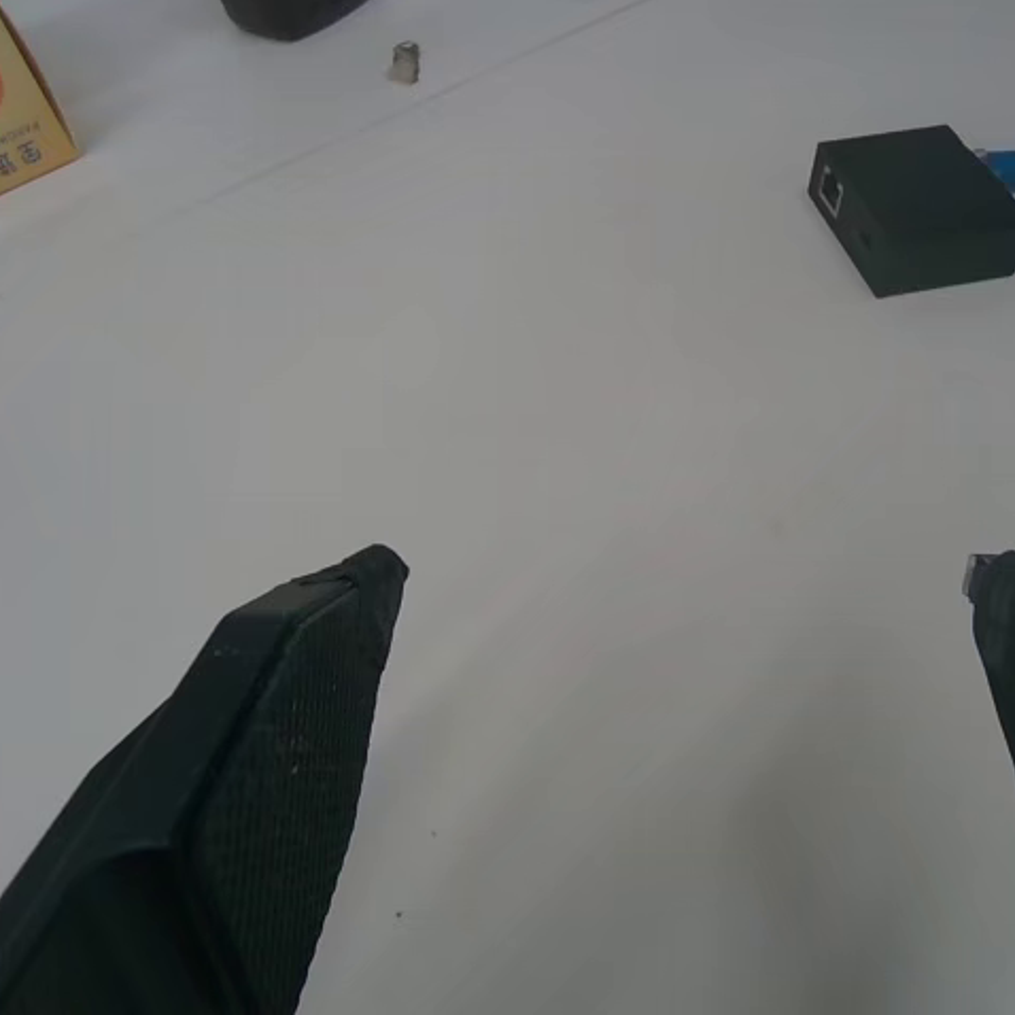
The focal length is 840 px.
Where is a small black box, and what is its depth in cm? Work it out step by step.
Pixel: (918, 209)
Edges: (830, 224), (1010, 194)
Size in the image = sqrt((1010 - 830)^2 + (224 - 194)^2) = 182 px
Actual size: about 5.1 cm
Distance = focal length * actual size / size in the image = 840 * 5.1 / 182 = 23.5 cm
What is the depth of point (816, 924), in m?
0.129
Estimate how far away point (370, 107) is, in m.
0.320
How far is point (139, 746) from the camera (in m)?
0.063
